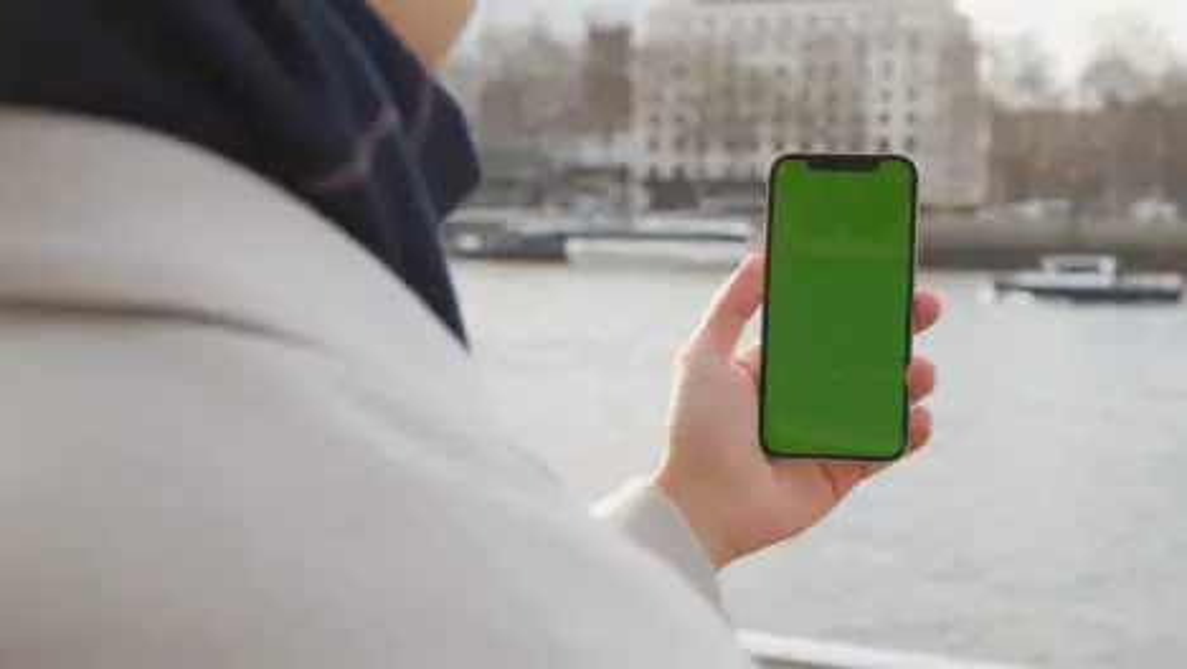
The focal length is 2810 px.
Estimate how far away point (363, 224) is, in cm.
83.1
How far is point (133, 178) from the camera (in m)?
0.80
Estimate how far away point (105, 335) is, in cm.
79.3
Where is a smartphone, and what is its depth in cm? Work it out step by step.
Pixel: (838, 307)
Endpoints: (833, 459), (845, 155)
Size in pixels = sqrt((845 - 833)**2 + (459 - 155)**2) = 304 px
Real size ~ 14.3 cm
Distance = focal length * real size / size in pixels = 2810 * 14.3 / 304 = 132.2 cm
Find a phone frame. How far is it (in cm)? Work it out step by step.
Pixel: (909, 302)
Endpoints: (838, 462), (845, 155)
Size in pixels = sqrt((845 - 838)**2 + (462 - 155)**2) = 307 px
Real size ~ 14.7 cm
Distance = focal length * real size / size in pixels = 2810 * 14.7 / 307 = 134.6 cm
